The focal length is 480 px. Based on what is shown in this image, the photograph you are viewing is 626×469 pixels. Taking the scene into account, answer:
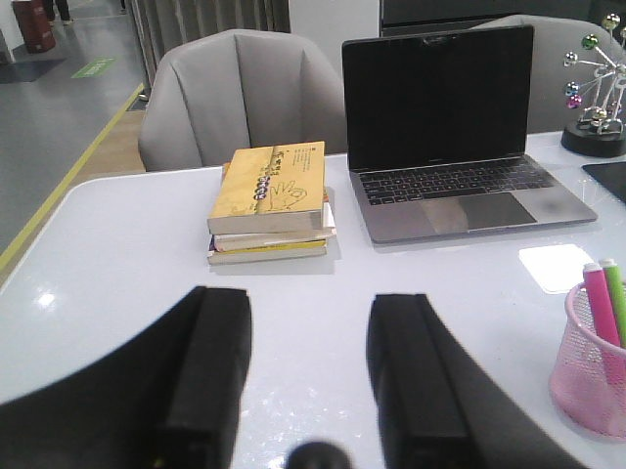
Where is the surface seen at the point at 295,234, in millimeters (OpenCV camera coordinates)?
(-23, 27, 611)

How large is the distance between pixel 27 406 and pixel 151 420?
17 millimetres

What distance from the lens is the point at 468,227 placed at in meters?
0.637

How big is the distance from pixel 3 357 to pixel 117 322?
11.5cm

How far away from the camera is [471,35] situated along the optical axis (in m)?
0.732

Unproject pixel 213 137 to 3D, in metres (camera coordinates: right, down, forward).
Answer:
(-0.227, -0.172, 1.090)

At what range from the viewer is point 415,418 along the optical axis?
0.243 ft

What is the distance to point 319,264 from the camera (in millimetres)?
606

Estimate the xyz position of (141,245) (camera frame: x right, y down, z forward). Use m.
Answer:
(-0.239, 0.046, 0.668)

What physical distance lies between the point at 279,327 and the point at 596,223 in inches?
17.43

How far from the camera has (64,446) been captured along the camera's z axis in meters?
0.060

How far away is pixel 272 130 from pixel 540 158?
1.902 feet

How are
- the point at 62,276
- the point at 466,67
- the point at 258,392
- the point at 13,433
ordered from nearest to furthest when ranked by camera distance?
1. the point at 13,433
2. the point at 258,392
3. the point at 62,276
4. the point at 466,67

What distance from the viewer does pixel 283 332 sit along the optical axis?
508mm

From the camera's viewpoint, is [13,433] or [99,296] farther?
[99,296]

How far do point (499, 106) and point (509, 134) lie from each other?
5.1 centimetres

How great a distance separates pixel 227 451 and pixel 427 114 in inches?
29.42

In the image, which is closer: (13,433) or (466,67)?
(13,433)

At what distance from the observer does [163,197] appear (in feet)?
2.565

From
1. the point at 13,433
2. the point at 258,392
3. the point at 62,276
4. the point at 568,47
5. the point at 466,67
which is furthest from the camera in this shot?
the point at 568,47

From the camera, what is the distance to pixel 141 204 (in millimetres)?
768

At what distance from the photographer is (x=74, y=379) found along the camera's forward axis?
75 millimetres

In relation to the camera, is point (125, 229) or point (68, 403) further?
point (125, 229)
